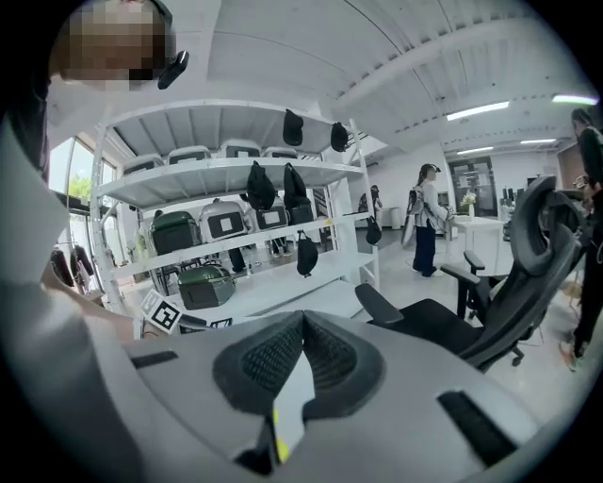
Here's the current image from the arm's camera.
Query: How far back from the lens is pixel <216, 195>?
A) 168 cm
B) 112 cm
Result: B
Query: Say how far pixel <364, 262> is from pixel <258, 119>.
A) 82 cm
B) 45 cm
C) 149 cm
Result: C
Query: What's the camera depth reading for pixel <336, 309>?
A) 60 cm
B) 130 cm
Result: B
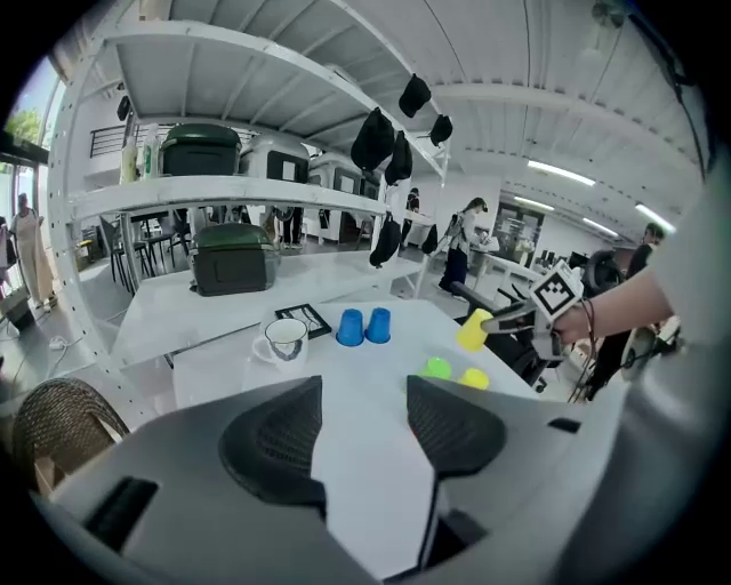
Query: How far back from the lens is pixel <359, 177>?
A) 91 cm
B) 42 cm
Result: A
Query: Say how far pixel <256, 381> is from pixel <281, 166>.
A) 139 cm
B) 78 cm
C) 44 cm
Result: B
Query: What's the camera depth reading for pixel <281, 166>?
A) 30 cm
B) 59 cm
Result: B
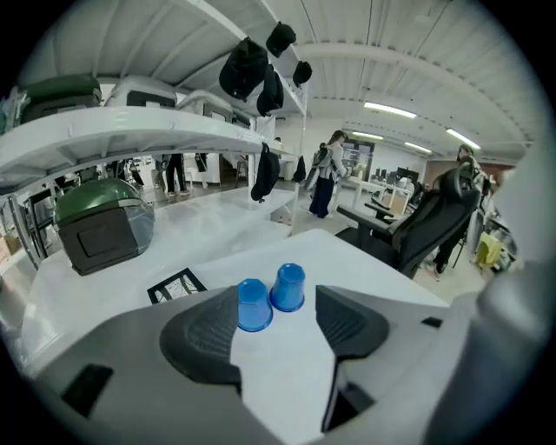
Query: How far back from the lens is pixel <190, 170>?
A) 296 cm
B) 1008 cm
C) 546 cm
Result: A
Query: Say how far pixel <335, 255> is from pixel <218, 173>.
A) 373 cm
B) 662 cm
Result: A
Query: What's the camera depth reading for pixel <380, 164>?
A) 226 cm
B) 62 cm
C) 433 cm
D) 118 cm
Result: C
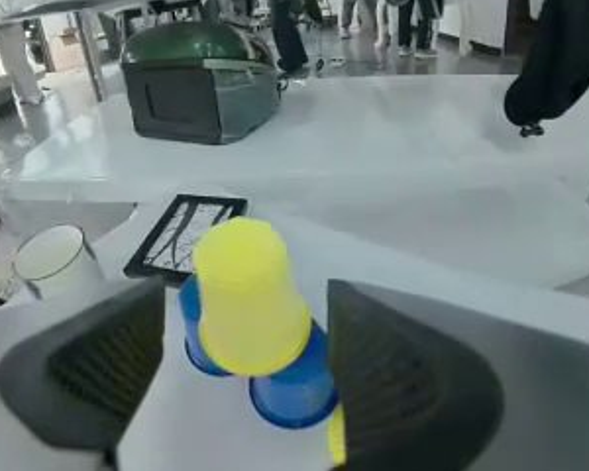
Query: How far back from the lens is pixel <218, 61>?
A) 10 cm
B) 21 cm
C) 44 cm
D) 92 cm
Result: C
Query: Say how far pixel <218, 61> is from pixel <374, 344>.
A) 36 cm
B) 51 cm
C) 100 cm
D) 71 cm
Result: B
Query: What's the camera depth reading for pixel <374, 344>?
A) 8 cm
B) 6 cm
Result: A
